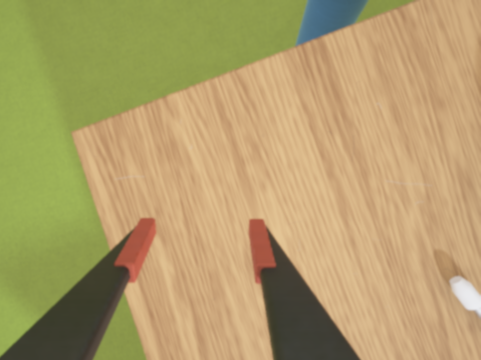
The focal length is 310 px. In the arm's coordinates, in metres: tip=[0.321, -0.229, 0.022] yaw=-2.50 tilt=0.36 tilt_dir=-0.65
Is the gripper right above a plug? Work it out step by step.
Plug: at (466, 294)
Where the gripper would land: (226, 208)
Gap right in the picture: about 0.170 m
Gap up in the picture: about -0.058 m
Picture right, in the arm's axes = (cos(yaw), sin(yaw)) = (cos(-2.50), sin(-2.50)) = (-0.801, -0.598)
Picture up, in the arm's axes = (-sin(yaw), cos(yaw)) = (0.598, -0.801)
Move = gap right * picture right + gap up * picture up = 0.170 * (-0.801, -0.598) + (-0.058) * (0.598, -0.801) = (-0.171, -0.055) m
Target = tip + move = (0.321, -0.229) + (-0.171, -0.055) = (0.150, -0.284) m
Length of the move = sqrt((-0.171)^2 + (-0.055)^2) = 0.180 m
Lined up (within 0.02 m)? 0.180 >= 0.02, so no
